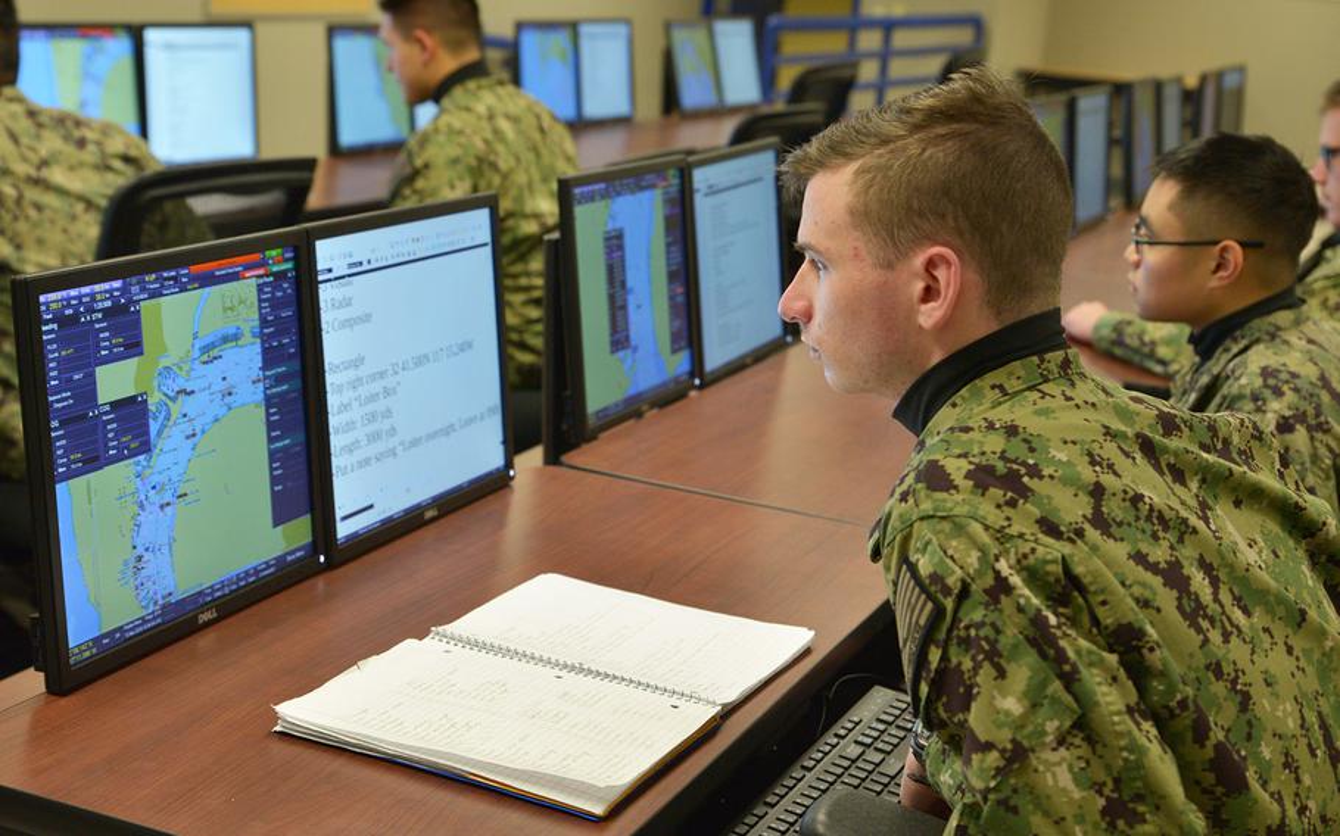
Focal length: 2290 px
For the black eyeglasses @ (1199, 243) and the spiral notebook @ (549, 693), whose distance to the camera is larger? the black eyeglasses
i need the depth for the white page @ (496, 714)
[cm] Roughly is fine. roughly 183 cm
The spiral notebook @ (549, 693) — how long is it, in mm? roughly 443 mm
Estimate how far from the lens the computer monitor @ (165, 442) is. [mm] roughly 1906 mm
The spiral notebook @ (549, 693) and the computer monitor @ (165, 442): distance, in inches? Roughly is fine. roughly 15 in
